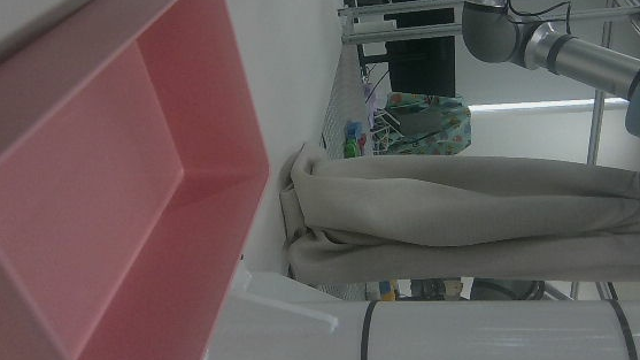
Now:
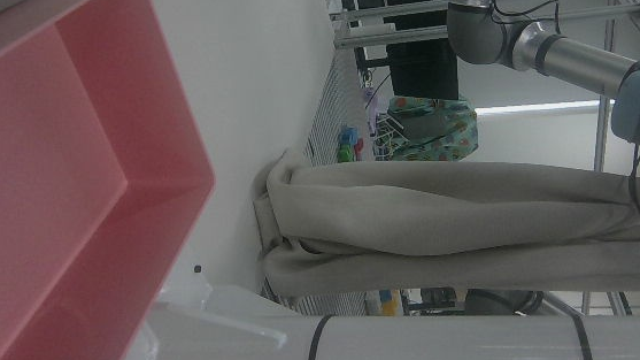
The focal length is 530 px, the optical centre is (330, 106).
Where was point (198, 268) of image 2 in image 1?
[241, 256]
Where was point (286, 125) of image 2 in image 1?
[303, 119]
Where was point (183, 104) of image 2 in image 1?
[245, 97]
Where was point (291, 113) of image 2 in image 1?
[306, 107]
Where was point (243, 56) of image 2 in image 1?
[270, 51]
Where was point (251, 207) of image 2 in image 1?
[277, 199]
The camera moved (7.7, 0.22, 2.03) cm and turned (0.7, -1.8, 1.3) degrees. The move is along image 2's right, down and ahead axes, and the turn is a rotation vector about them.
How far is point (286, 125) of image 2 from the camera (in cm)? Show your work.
Match in image 1: (303, 119)
Lens distortion: small
Without the rotation = (303, 119) rotated by (-0.7, 1.8, -1.3) degrees = (320, 126)
Disparity in x = 320 - 286 = 34 px
Pixels from centre = 320 - 330 = -10 px
Depth = (focal length * move right - pixels from centre * move ahead) / disparity = (530 * 7.7 - (-10) * 2.03) / 34 = (4081 - (-20.3)) / 34 = 4101.3 / 34 = 120.6 cm
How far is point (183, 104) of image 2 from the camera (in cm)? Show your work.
Match in image 1: (245, 97)
Lens distortion: small
Without the rotation = (245, 97) rotated by (-0.7, 1.8, -1.3) degrees = (262, 105)
Disparity in x = 262 - 183 = 79 px
Pixels from centre = 262 - 330 = -68 px
Depth = (focal length * move right - pixels from centre * move ahead) / disparity = (530 * 7.7 - (-68) * 2.03) / 79 = (4081 - (-138.04)) / 79 = 4219.04 / 79 = 53.4 cm
